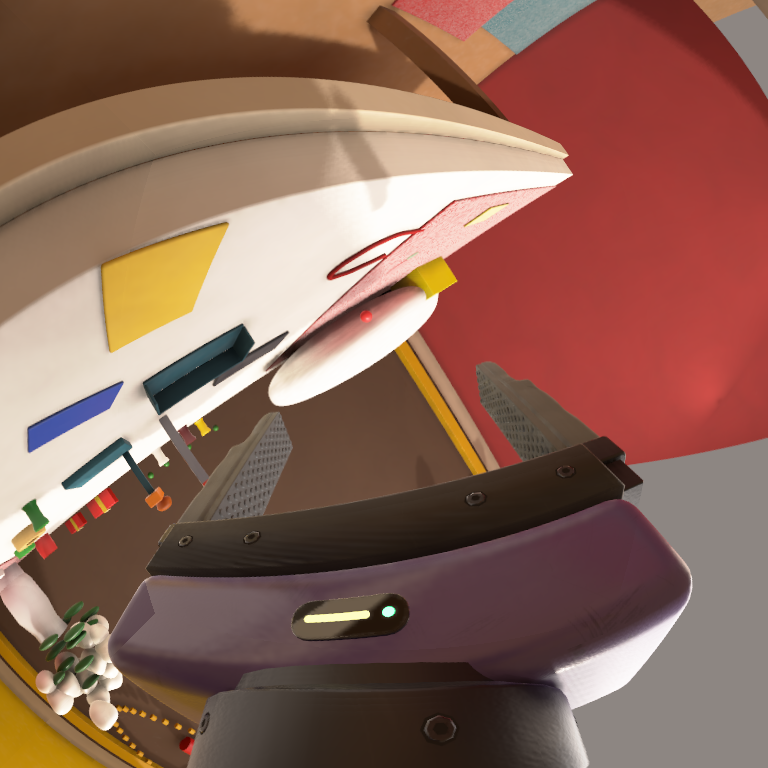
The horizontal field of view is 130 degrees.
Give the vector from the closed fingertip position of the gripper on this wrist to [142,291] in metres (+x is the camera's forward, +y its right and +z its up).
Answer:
(-0.055, -0.114, 0.058)

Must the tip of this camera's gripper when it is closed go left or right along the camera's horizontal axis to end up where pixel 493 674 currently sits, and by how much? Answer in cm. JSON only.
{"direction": "right", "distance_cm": 1.6}

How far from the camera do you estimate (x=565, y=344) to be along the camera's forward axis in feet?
5.564

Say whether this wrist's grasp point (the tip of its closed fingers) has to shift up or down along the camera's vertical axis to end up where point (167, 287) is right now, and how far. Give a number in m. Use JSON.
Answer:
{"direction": "up", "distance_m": 0.063}

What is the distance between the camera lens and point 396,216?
11.92 inches

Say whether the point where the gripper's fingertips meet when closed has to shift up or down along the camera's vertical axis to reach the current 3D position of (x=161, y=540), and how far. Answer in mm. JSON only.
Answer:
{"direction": "down", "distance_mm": 37}

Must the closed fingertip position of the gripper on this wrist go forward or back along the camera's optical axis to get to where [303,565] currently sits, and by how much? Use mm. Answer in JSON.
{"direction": "back", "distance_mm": 128}

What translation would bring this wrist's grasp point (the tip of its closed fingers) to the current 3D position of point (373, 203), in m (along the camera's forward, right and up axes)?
(0.048, -0.006, 0.151)

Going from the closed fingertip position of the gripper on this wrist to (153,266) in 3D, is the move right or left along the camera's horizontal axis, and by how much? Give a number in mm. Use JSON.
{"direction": "left", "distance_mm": 100}

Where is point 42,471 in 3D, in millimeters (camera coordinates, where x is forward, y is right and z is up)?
(209, -344, -88)

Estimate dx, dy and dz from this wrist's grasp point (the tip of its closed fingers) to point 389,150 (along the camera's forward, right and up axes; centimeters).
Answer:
(2.7, 0.6, 18.8)

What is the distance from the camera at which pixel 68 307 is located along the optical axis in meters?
0.095

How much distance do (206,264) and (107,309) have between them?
58mm

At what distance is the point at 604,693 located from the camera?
0.129ft

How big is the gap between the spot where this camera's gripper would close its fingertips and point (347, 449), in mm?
1657

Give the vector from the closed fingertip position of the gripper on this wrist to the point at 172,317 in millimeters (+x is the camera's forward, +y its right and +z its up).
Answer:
(-2, -132, 55)

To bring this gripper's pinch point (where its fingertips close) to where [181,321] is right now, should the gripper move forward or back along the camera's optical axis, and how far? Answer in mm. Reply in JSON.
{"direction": "forward", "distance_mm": 22}

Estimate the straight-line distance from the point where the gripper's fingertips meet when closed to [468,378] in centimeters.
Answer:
219.6

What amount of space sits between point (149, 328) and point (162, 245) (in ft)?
0.268

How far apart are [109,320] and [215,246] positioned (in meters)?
0.066
